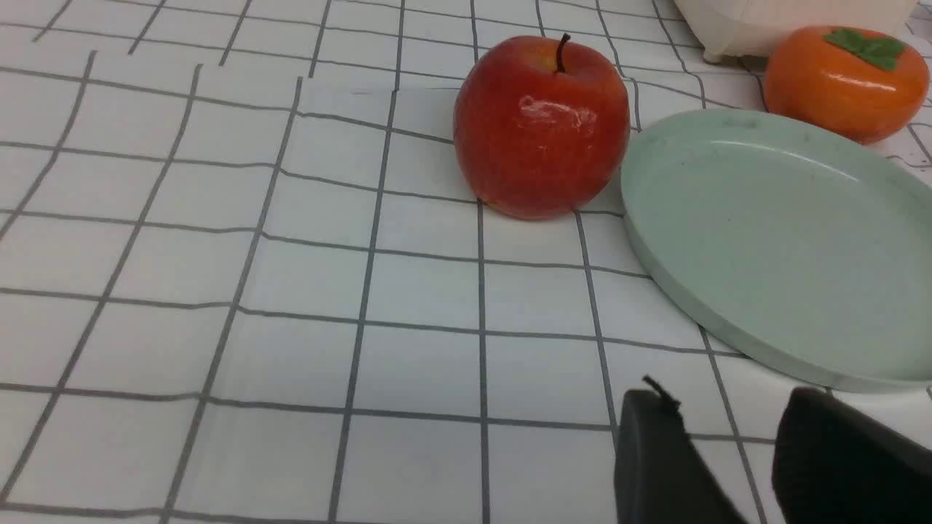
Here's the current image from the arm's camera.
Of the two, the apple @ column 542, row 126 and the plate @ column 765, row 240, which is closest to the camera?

The apple is nearer.

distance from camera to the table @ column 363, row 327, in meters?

Close to 0.249 m.

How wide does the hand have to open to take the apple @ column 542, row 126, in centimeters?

It's about 7.5 cm across.

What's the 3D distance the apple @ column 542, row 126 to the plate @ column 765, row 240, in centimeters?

I get 13.1 cm.

